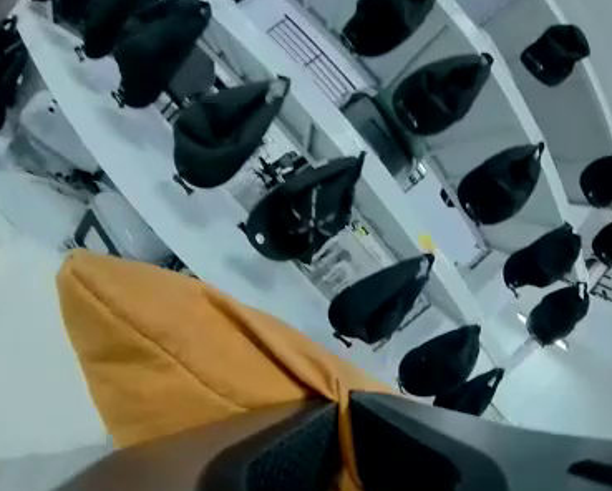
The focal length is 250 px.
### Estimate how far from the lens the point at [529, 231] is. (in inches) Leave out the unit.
27.2

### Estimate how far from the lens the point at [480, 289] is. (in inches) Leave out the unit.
40.0

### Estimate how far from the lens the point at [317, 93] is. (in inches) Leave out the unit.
17.5

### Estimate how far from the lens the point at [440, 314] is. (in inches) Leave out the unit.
43.3

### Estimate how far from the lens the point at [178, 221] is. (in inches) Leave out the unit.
20.0

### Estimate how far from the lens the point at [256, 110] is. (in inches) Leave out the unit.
16.1

